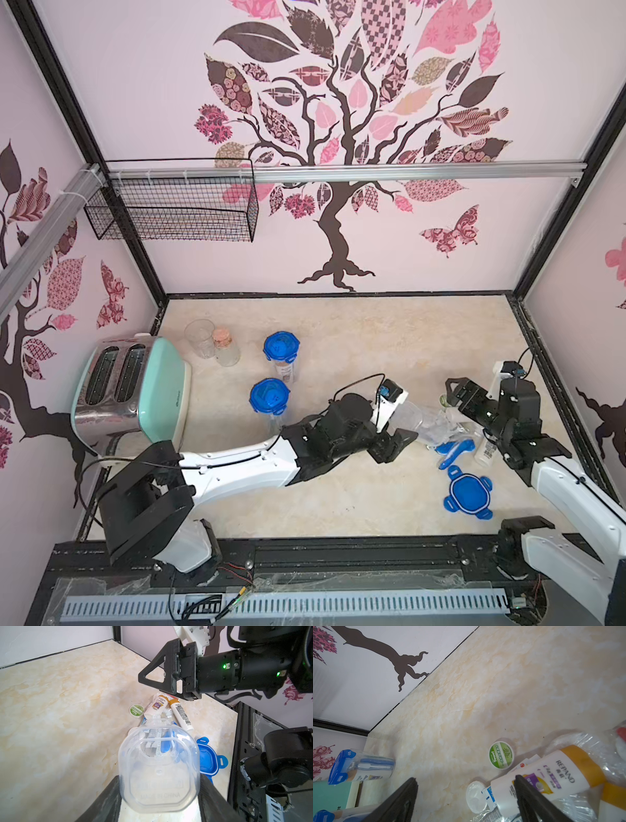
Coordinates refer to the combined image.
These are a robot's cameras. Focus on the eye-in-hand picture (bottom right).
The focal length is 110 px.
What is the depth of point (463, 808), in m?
0.216
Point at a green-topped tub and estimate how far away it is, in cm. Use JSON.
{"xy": [501, 754], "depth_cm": 20.4}
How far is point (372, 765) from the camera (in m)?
0.358
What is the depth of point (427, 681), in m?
0.492
